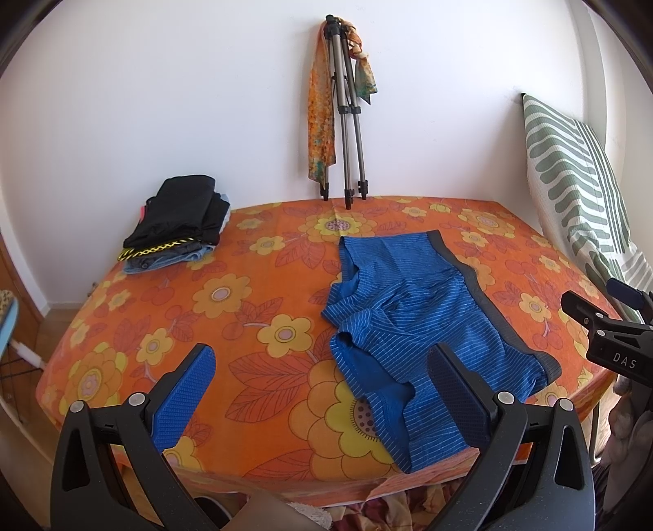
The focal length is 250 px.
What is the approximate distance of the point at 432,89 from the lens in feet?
1.675

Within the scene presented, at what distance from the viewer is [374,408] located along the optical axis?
0.198 metres

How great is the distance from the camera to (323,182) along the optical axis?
62.7 centimetres

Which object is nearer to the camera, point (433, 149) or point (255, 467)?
point (255, 467)

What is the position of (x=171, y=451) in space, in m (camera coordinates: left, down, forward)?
(0.155, 0.185, 0.173)

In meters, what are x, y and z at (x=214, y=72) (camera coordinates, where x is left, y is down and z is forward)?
(0.281, -0.518, 0.458)

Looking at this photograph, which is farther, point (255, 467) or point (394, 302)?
point (394, 302)

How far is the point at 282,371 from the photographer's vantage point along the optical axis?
0.263 metres

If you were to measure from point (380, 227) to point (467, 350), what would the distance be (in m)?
0.349

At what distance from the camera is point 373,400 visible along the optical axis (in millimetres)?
203

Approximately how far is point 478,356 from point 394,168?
1.871 feet

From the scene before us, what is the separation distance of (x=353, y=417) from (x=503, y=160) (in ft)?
2.872

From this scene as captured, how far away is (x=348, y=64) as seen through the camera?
1.481 ft

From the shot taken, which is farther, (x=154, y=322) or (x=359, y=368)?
(x=154, y=322)

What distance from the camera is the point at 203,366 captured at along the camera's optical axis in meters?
0.094

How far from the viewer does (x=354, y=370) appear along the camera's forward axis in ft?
0.835

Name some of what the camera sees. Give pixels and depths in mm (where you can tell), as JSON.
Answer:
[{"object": "folded tripod", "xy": [347, 122]}, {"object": "orange flowered table cover", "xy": [253, 294], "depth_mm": 377}]

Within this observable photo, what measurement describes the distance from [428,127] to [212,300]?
2.257 ft
